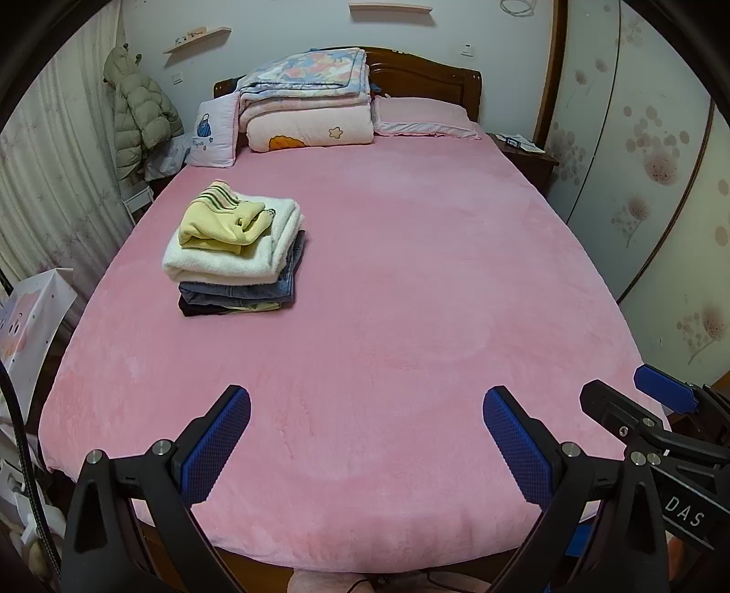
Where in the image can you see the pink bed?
[388,319]

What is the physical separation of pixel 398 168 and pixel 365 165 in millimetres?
137

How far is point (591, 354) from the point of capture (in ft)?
1.697

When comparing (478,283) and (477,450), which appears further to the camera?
(478,283)

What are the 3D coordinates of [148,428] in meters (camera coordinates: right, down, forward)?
(-0.456, 0.249, 0.427)

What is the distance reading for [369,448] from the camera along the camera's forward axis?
423 millimetres

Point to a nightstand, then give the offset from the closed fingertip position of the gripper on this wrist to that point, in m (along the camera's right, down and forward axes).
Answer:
(523, 156), offset (1.031, -1.032, 1.283)

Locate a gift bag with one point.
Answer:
[32,319]

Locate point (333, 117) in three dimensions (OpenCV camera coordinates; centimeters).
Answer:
(-14.8, -91.0, 110.2)

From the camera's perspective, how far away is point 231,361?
1.747 feet

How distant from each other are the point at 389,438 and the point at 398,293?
32.3 cm

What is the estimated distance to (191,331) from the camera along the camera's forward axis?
58.0 centimetres

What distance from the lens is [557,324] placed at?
0.576m

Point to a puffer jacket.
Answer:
(137, 119)

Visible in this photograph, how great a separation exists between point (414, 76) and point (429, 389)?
1.851m

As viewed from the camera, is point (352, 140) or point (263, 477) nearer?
point (263, 477)

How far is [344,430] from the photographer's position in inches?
17.41

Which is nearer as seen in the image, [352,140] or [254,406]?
[254,406]

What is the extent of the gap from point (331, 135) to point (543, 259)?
1077 millimetres

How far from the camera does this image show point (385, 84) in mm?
1365

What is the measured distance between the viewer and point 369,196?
0.907m
